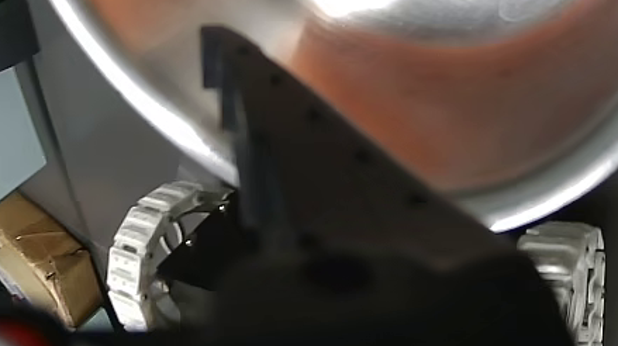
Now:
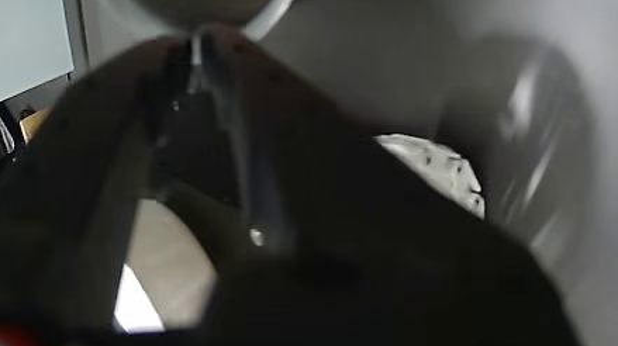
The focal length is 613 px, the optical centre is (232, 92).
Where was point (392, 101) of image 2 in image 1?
hidden
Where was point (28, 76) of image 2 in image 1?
[1, 188]
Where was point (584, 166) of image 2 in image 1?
out of view
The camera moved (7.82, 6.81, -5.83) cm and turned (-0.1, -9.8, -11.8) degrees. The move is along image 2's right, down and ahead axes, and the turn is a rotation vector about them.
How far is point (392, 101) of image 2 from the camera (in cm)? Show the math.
Match in image 1: hidden, so can't triangulate
Depth by eye ≈ 29.9 cm
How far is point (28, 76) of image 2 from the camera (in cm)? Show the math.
Match in image 1: (1, 188)
Lens distortion: too large to triangulate
Depth by eye ≈ 60.9 cm
